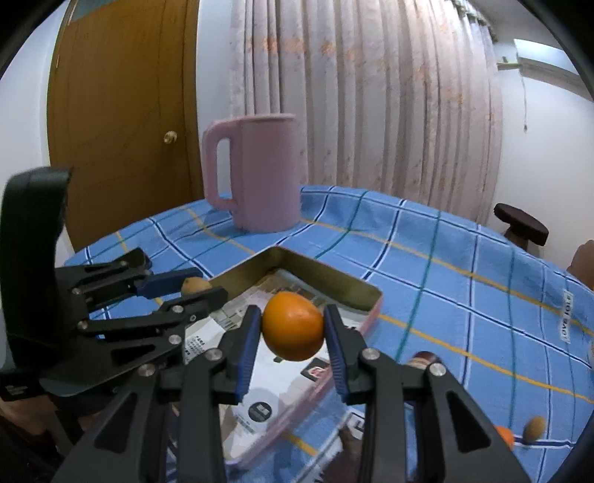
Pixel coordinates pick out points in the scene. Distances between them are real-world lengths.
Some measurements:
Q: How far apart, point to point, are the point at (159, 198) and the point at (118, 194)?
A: About 213 millimetres apart.
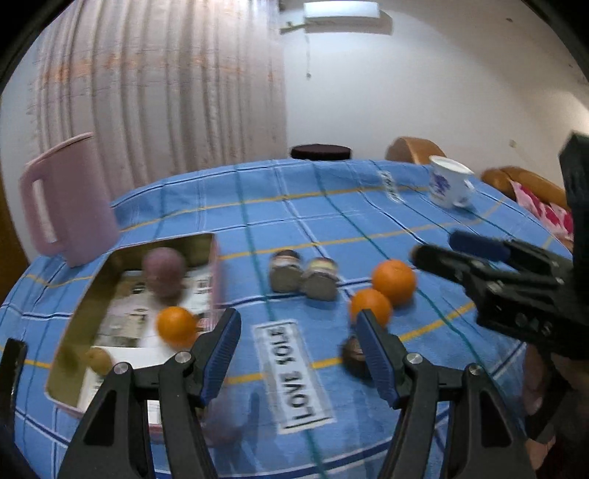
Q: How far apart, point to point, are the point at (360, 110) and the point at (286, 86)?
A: About 893 millimetres apart.
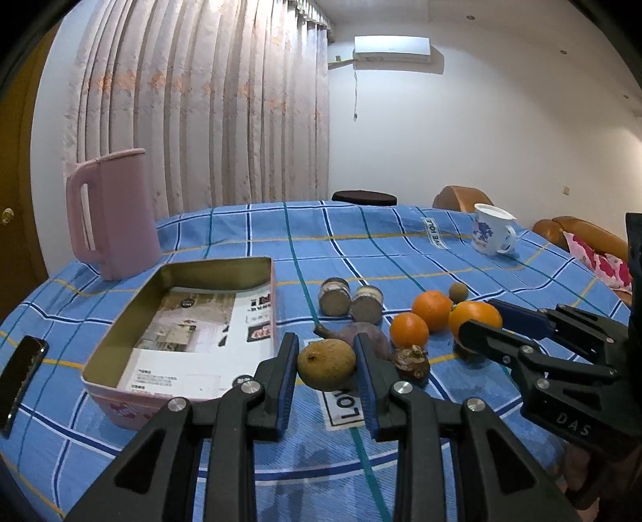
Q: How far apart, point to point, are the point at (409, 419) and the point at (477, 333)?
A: About 91 millimetres apart.
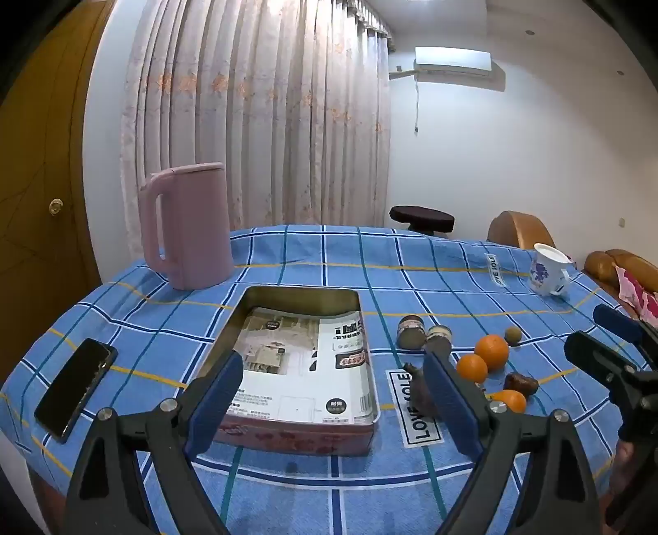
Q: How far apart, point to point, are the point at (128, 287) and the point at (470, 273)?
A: About 681 millimetres apart.
